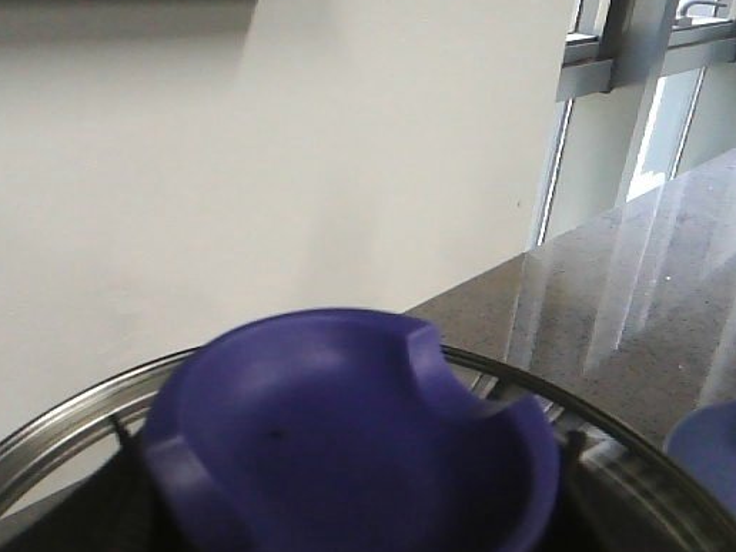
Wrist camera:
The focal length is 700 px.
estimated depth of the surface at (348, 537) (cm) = 10.5
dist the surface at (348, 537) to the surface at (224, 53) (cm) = 34.6
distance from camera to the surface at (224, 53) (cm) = 39.8
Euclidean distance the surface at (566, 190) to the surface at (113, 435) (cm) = 160.8
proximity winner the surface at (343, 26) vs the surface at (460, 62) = surface at (343, 26)
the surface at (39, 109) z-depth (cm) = 33.1
